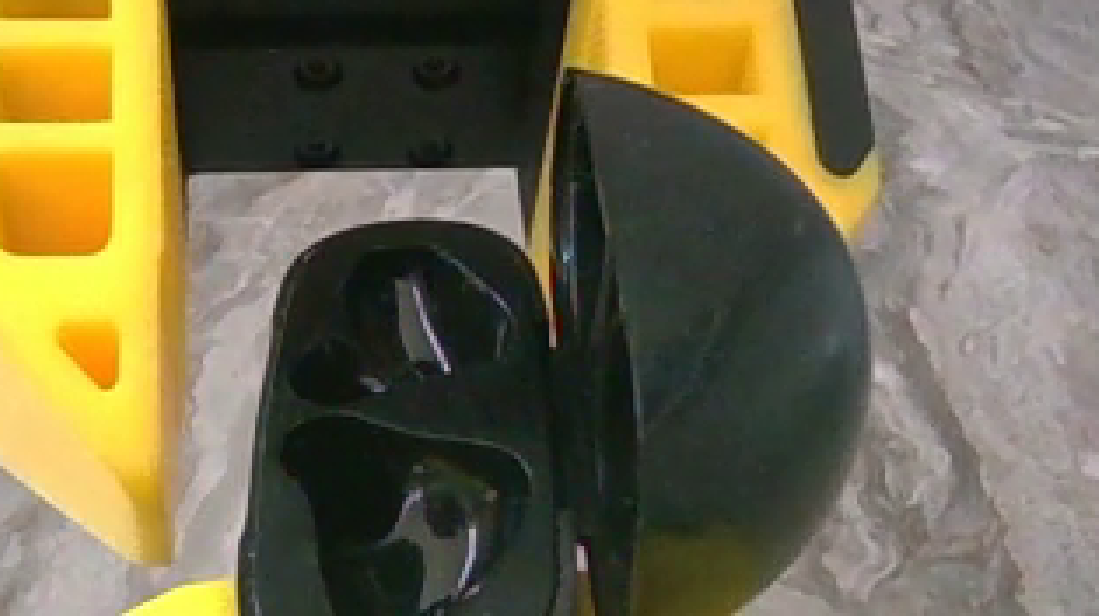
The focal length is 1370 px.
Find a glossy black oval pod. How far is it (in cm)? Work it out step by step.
Pixel: (407, 551)
Endpoints: (243, 554), (572, 554)
Apparent span = 572 − 243 = 329 px
Physical span ≈ 1.9 cm
Distance from the camera = focal length × physical span ÷ apparent span = 1370 × 1.9 ÷ 329 = 7.9 cm
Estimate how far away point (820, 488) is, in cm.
7.5
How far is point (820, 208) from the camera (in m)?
0.082
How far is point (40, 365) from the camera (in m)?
0.109
